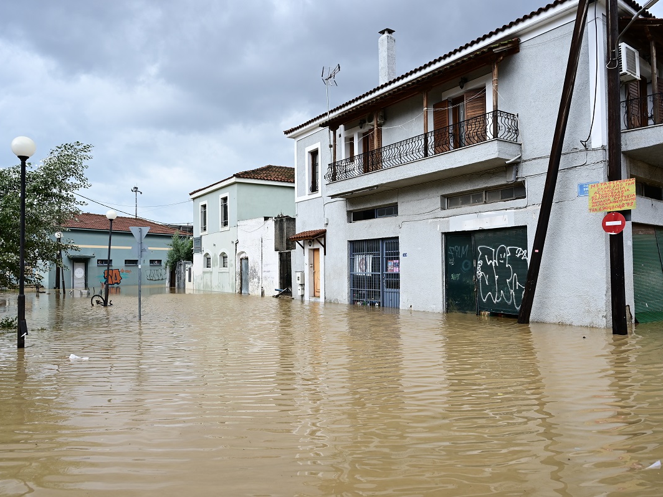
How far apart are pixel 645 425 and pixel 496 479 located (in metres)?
1.91

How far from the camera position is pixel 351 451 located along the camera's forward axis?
12.4 ft

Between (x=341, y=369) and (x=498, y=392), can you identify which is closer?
(x=498, y=392)

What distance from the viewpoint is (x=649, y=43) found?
1176cm

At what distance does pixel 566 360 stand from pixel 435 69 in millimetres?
9466

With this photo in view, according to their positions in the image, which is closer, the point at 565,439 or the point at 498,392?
the point at 565,439

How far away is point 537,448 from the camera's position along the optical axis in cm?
373

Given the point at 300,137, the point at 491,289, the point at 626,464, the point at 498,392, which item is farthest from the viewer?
the point at 300,137

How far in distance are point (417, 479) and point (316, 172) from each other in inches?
716

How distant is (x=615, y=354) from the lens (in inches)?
291

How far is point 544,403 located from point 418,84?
1096 centimetres

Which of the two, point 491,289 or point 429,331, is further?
point 491,289

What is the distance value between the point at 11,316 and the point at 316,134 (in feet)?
40.8

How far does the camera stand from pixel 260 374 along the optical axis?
6.45 metres

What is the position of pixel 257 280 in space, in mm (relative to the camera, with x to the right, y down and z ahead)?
(-3782, 1645, 25285)

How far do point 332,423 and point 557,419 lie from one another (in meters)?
2.03

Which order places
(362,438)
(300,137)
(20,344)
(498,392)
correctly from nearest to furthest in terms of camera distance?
1. (362,438)
2. (498,392)
3. (20,344)
4. (300,137)

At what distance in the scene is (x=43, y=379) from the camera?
6262mm

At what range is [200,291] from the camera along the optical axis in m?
30.9

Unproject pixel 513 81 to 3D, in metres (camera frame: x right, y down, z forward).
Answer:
(4.63, -4.23, 12.43)

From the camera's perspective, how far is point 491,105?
12.8 metres

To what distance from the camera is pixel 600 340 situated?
8721mm

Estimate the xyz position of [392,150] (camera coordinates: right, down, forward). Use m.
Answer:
(1.96, -3.16, 15.85)
